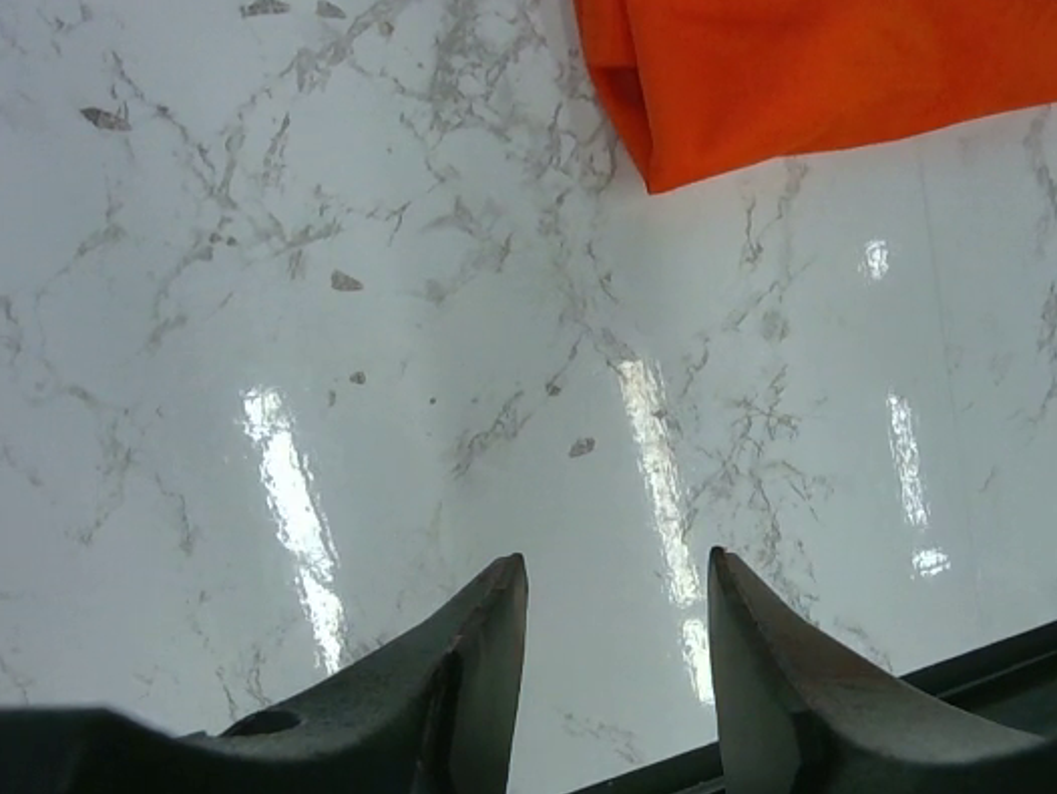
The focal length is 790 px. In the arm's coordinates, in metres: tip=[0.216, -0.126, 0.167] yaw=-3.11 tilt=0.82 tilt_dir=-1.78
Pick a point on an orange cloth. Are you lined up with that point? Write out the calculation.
Orange cloth: at (716, 81)
Spot straight below the gripper: (515, 490)
Error right in the picture ≈ 0.068 m
Error up in the picture ≈ 0.145 m
Picture right, in the arm's axes = (cos(yaw), sin(yaw)) = (cos(-3.11), sin(-3.11)) = (-1.000, -0.032)
Picture up, in the arm's axes = (-sin(yaw), cos(yaw)) = (0.032, -1.000)
Move = error right × picture right + error up × picture up = 0.068 × (-1.000, -0.032) + 0.145 × (0.032, -1.000) = (-0.063, -0.147) m
Target = tip + move = (0.216, -0.126) + (-0.063, -0.147) = (0.153, -0.273) m
Distance to move = √((-0.063)² + (-0.147)²) = 0.160 m
Lined up (within 0.02 m)? 0.160 ≥ 0.02, so no
